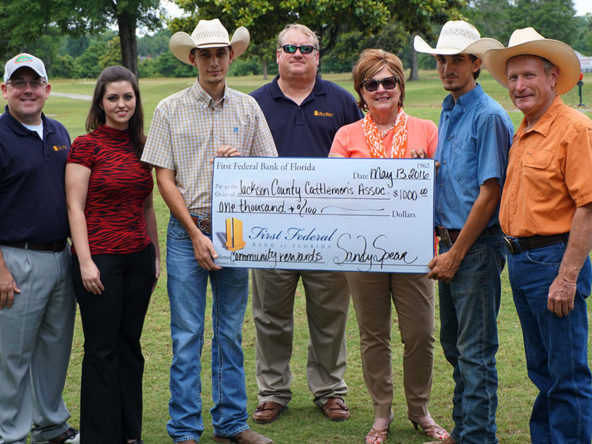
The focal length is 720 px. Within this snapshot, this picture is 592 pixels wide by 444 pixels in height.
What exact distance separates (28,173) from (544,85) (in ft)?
9.34

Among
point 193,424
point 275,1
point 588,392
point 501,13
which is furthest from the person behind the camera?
point 501,13

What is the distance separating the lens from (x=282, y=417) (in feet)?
16.3

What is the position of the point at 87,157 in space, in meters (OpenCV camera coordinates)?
(-1.19, -0.37, 4.07)

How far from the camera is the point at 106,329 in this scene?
13.8ft

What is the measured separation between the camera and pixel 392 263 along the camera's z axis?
4197mm

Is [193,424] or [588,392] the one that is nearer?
[588,392]

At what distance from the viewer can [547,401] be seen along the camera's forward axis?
3.86m

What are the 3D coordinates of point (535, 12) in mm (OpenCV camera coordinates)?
(25738, -22489, 77362)

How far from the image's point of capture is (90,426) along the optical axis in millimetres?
4274

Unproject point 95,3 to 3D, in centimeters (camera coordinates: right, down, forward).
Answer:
(-783, -855, 2783)

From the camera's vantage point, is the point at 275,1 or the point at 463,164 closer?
the point at 463,164

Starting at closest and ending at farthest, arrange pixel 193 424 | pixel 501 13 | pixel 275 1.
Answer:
pixel 193 424
pixel 275 1
pixel 501 13

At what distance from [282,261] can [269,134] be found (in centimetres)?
87

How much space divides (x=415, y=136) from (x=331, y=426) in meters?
1.99

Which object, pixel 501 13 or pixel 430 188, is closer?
pixel 430 188

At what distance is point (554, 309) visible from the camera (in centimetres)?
356

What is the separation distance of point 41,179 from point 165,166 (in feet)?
2.33

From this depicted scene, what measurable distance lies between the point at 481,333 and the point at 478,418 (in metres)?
0.50

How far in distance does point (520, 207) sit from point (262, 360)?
236 centimetres

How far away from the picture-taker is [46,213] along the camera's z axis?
4.11m

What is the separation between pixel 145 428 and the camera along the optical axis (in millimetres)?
4746

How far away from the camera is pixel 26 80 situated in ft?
13.6
